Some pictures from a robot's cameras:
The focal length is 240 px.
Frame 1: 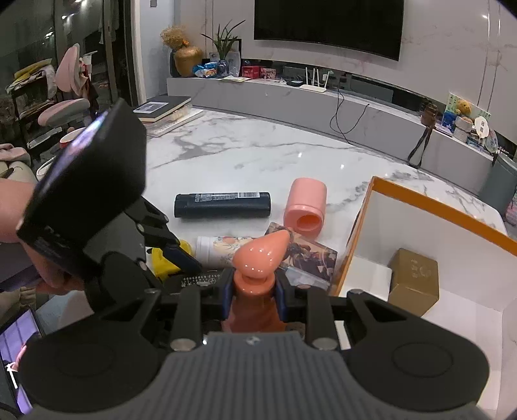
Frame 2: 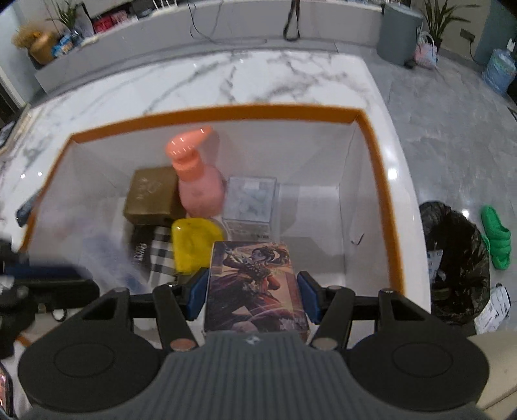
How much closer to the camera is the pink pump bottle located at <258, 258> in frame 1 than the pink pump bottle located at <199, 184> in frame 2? 3.8 in
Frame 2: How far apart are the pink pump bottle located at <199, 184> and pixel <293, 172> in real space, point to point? 3.9 in
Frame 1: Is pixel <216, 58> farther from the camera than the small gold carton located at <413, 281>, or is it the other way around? pixel <216, 58>
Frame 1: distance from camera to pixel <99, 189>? 3.3 in
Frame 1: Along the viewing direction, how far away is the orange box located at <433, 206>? 8.0 in
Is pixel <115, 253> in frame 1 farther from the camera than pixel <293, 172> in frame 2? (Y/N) N
